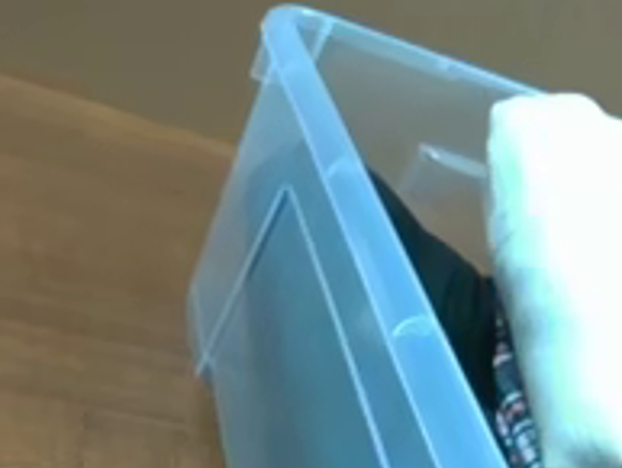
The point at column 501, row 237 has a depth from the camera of 16.7in.
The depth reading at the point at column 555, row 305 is 15.0in.
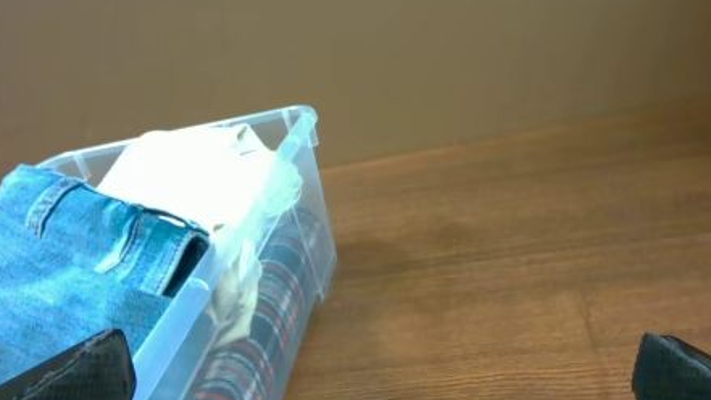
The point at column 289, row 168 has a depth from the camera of 14.9in.
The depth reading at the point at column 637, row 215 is 15.9in.
